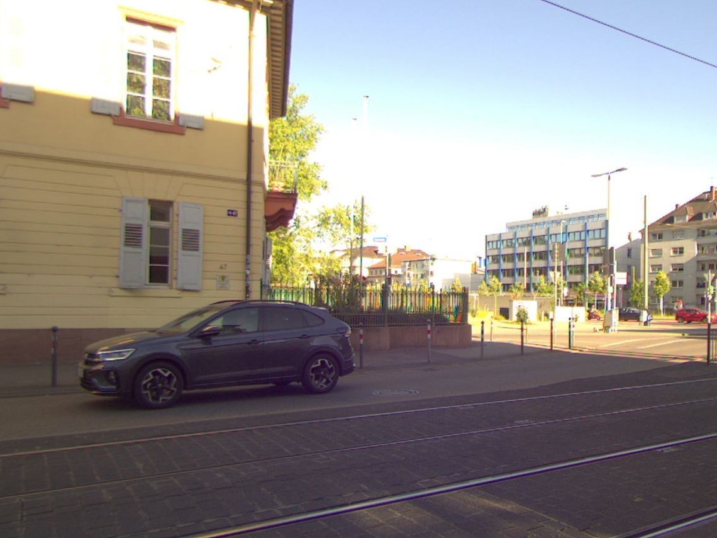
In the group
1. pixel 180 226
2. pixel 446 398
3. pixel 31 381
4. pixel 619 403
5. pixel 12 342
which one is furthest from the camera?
pixel 180 226

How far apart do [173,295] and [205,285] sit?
760 millimetres

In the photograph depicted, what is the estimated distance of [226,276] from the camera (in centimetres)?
1609

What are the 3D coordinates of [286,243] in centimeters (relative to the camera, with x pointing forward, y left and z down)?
(5977, 658, -220)

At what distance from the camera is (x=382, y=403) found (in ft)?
27.2

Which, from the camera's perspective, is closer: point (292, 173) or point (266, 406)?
point (266, 406)

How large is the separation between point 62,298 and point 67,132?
139 inches

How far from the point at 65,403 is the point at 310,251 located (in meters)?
54.0

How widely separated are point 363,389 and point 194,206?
7540mm

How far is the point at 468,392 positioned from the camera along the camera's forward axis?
9202 millimetres

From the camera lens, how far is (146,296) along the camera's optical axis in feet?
50.2

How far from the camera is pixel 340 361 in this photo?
10.7 metres

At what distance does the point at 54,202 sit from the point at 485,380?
10147mm

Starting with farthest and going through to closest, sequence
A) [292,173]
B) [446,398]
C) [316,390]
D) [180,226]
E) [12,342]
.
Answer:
1. [292,173]
2. [180,226]
3. [12,342]
4. [316,390]
5. [446,398]

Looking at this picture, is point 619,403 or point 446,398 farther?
point 446,398

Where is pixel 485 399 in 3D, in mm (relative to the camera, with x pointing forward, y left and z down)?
(8449, -1782, 1756)

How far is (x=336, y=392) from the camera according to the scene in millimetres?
9988

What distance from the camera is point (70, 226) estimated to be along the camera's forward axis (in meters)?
14.7

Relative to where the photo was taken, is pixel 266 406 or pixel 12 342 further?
pixel 12 342

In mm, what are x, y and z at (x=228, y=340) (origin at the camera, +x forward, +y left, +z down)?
(9611, 1933, 1046)

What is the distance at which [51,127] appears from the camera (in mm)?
14645

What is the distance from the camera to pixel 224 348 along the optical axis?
9.51m

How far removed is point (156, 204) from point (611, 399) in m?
13.2
